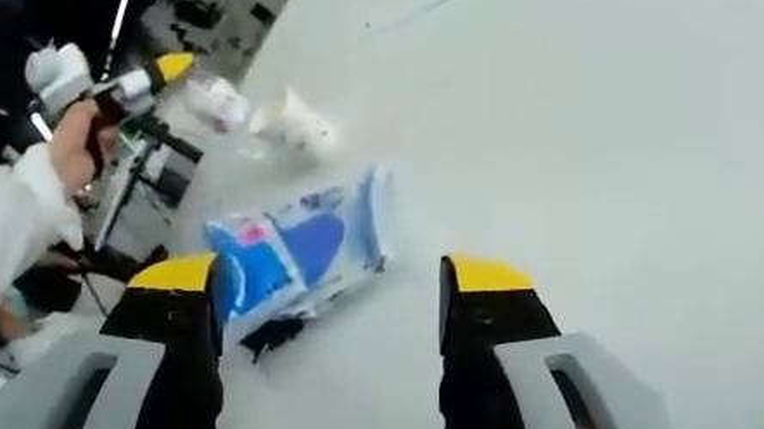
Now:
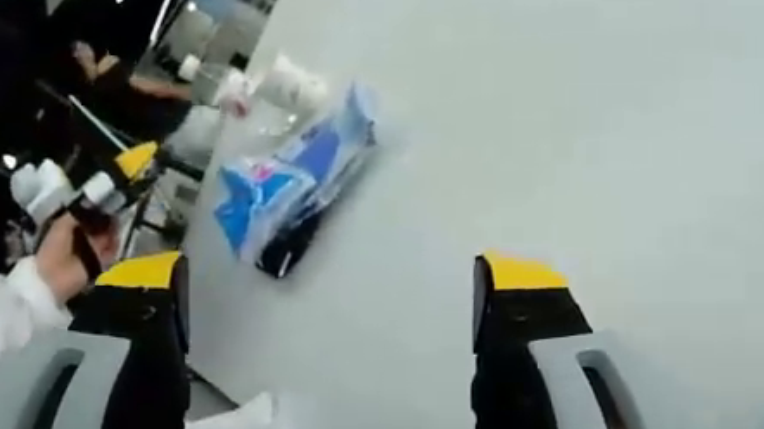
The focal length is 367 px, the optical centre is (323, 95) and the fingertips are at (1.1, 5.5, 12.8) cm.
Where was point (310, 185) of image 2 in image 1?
[299, 292]
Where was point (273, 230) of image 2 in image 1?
[254, 326]
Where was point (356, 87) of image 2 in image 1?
[374, 177]
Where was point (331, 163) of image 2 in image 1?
[328, 264]
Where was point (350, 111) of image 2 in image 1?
[361, 208]
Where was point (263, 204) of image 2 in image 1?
[243, 311]
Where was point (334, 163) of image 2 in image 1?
[332, 266]
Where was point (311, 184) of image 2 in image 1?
[301, 290]
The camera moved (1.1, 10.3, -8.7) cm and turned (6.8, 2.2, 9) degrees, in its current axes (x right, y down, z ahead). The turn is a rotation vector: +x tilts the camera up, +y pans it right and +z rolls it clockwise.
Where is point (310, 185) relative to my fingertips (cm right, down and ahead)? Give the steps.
Match in image 1: (299, 292)
Lens distortion: too large to triangulate
Depth: about 32.3 cm
Right of the camera: about -1.2 cm
Down from the camera: about 8.2 cm
From the fingertips = (right, down, depth) - fingertips = (-1.2, 8.2, 32.3) - (1.1, 5.5, 12.8) = (-2.3, 2.7, 19.5) cm
Is that point where the fingertips would close? no
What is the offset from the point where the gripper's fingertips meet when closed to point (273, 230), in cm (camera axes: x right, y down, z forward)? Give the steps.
Match in image 1: (254, 326)
Lens distortion: too large to triangulate
Depth: about 30.5 cm
Right of the camera: about -4.4 cm
Down from the camera: about 11.9 cm
From the fingertips = (right, down, depth) - fingertips = (-4.4, 11.9, 30.5) - (1.1, 5.5, 12.8) = (-5.5, 6.4, 17.7) cm
Is that point where the fingertips would close? no
